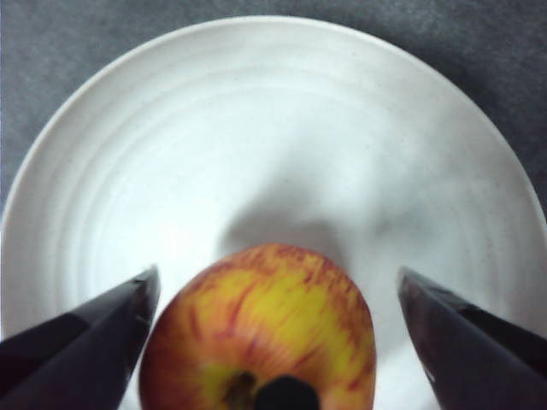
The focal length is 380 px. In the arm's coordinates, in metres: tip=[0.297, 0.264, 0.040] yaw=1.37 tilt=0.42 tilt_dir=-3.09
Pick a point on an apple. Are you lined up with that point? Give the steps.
Apple: pixel (264, 334)
Where the gripper would land: (280, 278)
Error right in the image ≈ 0.000 m
Error up in the image ≈ -0.007 m
Image right, in the arm's axes = (cos(yaw), sin(yaw)) = (cos(1.37), sin(1.37)) = (0.199, 0.980)
Image up, in the arm's axes = (-sin(yaw), cos(yaw)) = (-0.980, 0.199)
Move = error right * image right + error up * image up = 0.000 * (0.199, 0.980) + (-0.007) * (-0.980, 0.199) = (0.007, -0.001) m
Target = tip + move = (0.297, 0.264) + (0.007, -0.001) = (0.304, 0.263) m
Length of the move = sqrt(0.007^2 + (-0.001)^2) = 0.007 m
Lined up (within 0.02 m)? 0.007 < 0.02, so yes
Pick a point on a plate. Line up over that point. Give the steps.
Plate: pixel (273, 154)
Where the gripper would land: (280, 278)
Error right in the image ≈ -0.005 m
Error up in the image ≈ 0.047 m
Image right, in the arm's axes = (cos(yaw), sin(yaw)) = (cos(1.37), sin(1.37)) = (0.199, 0.980)
Image up, in the arm's axes = (-sin(yaw), cos(yaw)) = (-0.980, 0.199)
Move = error right * image right + error up * image up = -0.005 * (0.199, 0.980) + 0.047 * (-0.980, 0.199) = (-0.047, 0.004) m
Target = tip + move = (0.297, 0.264) + (-0.047, 0.004) = (0.250, 0.268) m
Length of the move = sqrt((-0.047)^2 + 0.004^2) = 0.047 m
Lined up before the move (within 0.02 m)? 0.047 >= 0.02, so no
